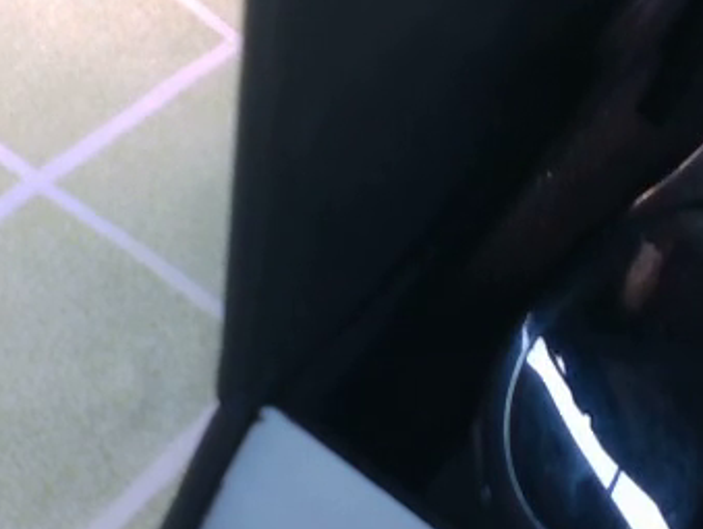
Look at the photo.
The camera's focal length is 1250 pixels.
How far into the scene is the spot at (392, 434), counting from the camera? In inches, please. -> 5.9 in
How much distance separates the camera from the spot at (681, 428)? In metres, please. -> 0.149 m
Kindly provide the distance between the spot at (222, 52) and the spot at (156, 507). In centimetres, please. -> 8.7 cm
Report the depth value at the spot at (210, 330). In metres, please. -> 0.173 m
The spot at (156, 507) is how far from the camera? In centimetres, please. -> 15.2 cm
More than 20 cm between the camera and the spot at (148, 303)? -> nope
